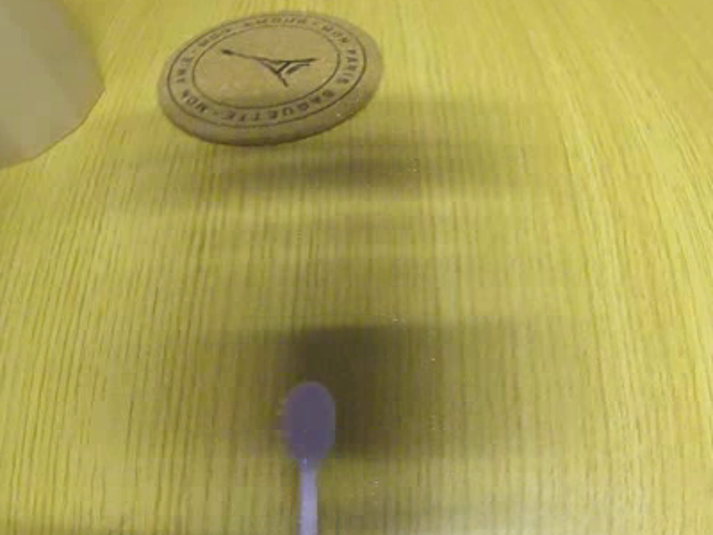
1. Pick the farther one: the coaster at (270,77) or the toothbrush at (305,502).
coaster
2. Depth of the desktop at (653,341) from the viewer? In cm, please.
16.3
3. Pixel (20,271) — depth? In cm, please.
18.2
4. Depth to pixel (473,261), please. In cm, please.
17.8
5. Give the depth of pixel (29,182) relative to the camera. In cm, please.
20.4
